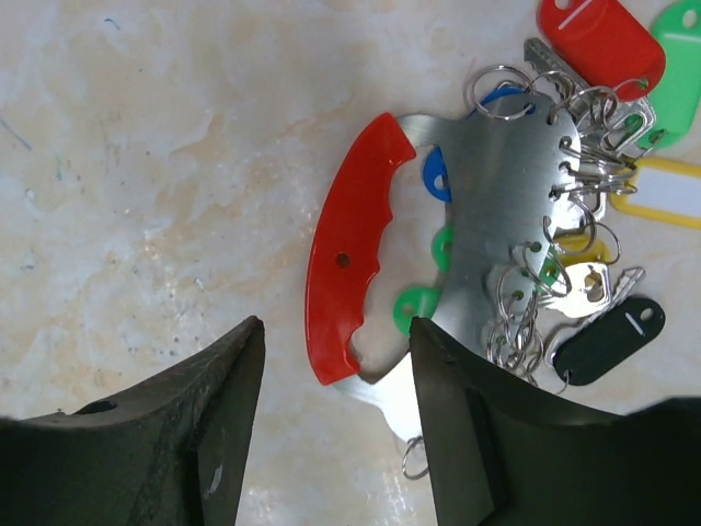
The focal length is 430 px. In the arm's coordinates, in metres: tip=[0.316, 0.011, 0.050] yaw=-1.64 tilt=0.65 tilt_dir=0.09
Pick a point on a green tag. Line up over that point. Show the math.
Green tag: pixel (675, 98)
Going straight down, the gripper lands at: (350, 296)
Gap right in the picture ≈ 0.116 m
Gap up in the picture ≈ 0.079 m
Picture right, in the arm's axes = (cos(yaw), sin(yaw)) = (cos(-1.64), sin(-1.64)) = (-0.069, -0.998)
Picture up, in the arm's axes = (-sin(yaw), cos(yaw)) = (0.998, -0.069)
Move = gap right × picture right + gap up × picture up = 0.116 × (-0.069, -0.998) + 0.079 × (0.998, -0.069) = (0.071, -0.121) m
Goal = tip + move = (0.316, 0.011) + (0.071, -0.121) = (0.387, -0.110) m
Distance to move = √(0.071² + (-0.121)²) = 0.140 m
Lined up already (within 0.02 m)? 0.140 ≥ 0.02, so no
